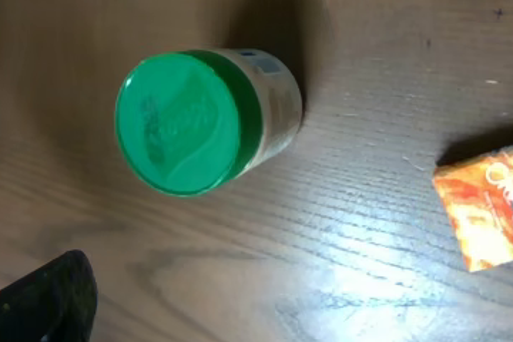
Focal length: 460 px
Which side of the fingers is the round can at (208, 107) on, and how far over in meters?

It's 0.047 m left.

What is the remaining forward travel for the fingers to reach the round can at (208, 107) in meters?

I'd say 0.110 m.

